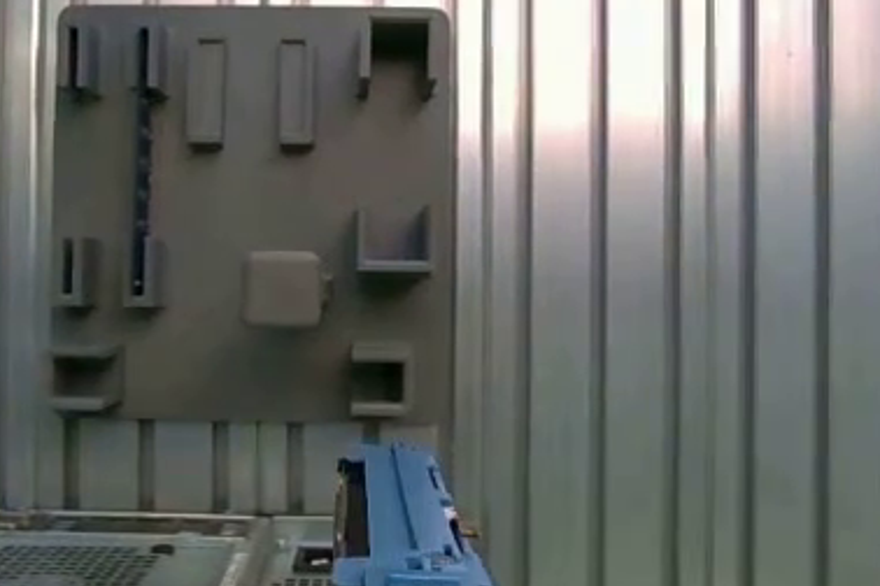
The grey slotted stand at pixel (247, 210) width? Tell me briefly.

Probably around 20.8 centimetres.

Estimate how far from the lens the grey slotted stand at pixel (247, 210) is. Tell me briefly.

48.1 centimetres from the camera.

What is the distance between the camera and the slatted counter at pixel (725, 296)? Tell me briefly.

Somewhere near 48.6 centimetres.

